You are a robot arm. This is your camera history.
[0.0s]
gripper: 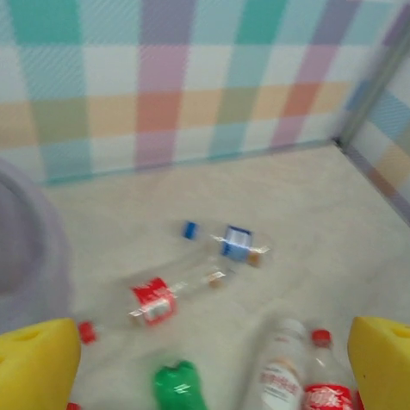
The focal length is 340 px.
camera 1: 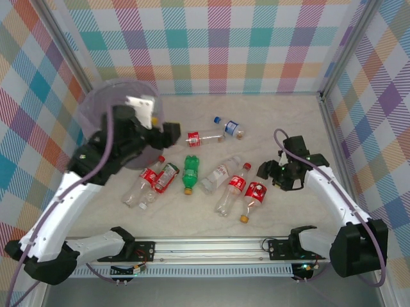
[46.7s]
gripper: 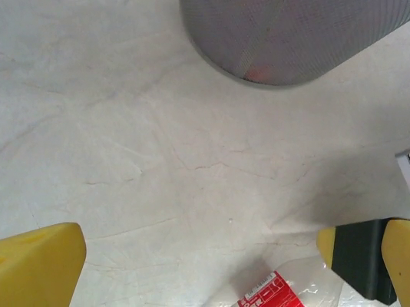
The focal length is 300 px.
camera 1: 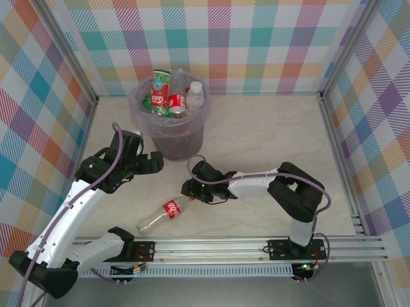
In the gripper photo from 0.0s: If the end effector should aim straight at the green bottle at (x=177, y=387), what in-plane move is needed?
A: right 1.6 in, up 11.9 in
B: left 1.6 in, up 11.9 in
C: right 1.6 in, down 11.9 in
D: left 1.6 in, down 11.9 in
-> D
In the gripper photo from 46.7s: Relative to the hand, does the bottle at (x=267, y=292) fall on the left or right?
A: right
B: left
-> A
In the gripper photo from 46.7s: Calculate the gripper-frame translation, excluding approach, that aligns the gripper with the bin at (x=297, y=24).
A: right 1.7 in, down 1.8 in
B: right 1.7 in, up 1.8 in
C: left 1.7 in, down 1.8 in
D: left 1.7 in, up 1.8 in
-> B
